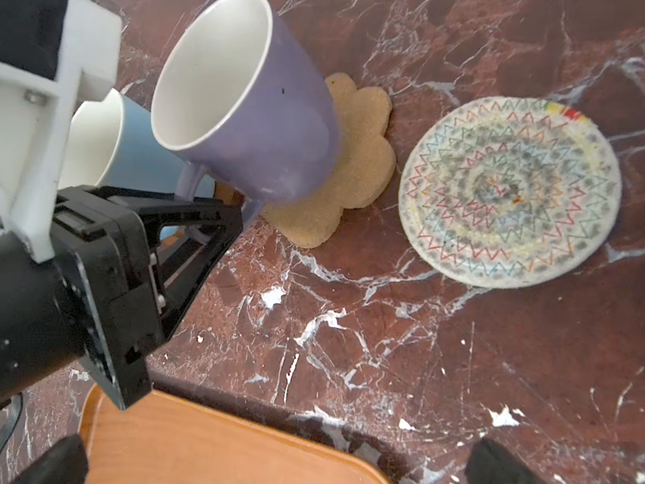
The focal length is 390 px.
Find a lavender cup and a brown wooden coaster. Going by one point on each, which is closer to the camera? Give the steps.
Lavender cup: at (245, 114), depth ≈ 18.3 cm
Brown wooden coaster: at (305, 219), depth ≈ 28.5 cm
Comparison: 18.3 < 28.5
Answer: lavender cup
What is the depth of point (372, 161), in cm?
26.5
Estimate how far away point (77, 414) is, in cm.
39.6
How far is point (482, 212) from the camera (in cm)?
21.7
